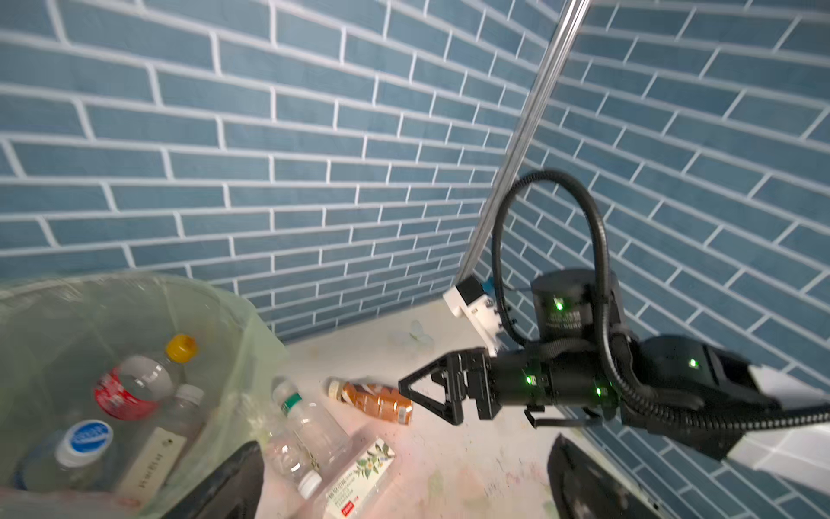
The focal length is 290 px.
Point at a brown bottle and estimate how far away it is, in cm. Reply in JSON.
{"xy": [376, 398], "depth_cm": 54.5}
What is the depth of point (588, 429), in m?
0.725
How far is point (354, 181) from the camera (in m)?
0.539
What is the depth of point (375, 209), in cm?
60.5
